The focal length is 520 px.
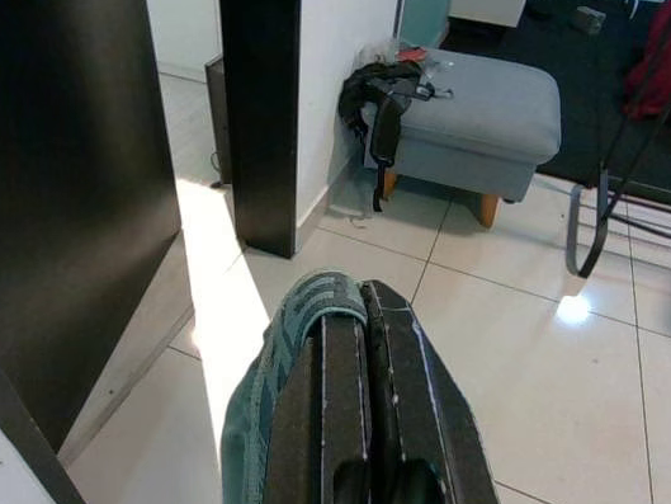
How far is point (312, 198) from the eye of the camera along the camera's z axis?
1.36 metres

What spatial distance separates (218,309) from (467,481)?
117.2 centimetres

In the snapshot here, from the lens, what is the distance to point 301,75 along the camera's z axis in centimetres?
107.7

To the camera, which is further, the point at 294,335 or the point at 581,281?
the point at 581,281

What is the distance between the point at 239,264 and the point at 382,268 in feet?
1.20

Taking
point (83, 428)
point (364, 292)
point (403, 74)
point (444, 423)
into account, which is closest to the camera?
point (444, 423)

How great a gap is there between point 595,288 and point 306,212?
31.35 inches

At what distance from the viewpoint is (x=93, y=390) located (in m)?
1.03

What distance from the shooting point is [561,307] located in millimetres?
1321

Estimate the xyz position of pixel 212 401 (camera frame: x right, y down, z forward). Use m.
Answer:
(-0.248, 0.301, 1.043)

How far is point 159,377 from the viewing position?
3.501ft

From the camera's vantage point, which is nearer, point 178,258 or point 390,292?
point 390,292

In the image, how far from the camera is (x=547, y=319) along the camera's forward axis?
1.29 m

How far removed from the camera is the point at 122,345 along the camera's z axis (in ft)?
3.64

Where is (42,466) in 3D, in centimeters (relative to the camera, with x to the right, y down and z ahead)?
(-40.9, 29.9, 71.9)

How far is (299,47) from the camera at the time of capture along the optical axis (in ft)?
3.37

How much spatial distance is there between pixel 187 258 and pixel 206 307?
0.17 metres

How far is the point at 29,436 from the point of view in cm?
68.3

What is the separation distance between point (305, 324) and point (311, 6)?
1.06 metres

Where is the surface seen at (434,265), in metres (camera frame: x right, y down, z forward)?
(0.259, 0.036, 1.360)

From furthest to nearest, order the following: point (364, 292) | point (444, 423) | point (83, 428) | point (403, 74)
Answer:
point (403, 74) > point (83, 428) > point (364, 292) > point (444, 423)

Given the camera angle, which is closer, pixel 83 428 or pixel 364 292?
pixel 364 292
